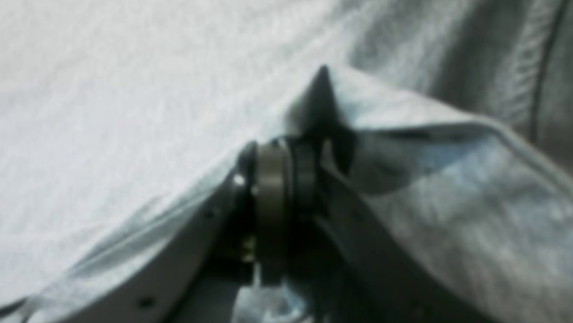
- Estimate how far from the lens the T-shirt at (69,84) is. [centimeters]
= 24.0
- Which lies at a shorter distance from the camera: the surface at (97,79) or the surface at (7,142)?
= surface at (97,79)
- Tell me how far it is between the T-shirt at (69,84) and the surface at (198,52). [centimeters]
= 12.0
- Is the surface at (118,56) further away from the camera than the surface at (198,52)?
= yes
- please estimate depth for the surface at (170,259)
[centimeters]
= 7.0
